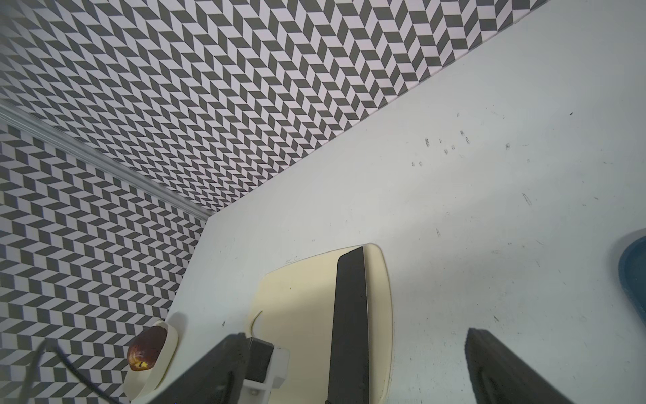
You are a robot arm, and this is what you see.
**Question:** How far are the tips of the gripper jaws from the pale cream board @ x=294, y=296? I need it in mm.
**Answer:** 286

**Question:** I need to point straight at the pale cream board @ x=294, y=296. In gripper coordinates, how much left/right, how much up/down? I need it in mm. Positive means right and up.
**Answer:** (-62, -194)

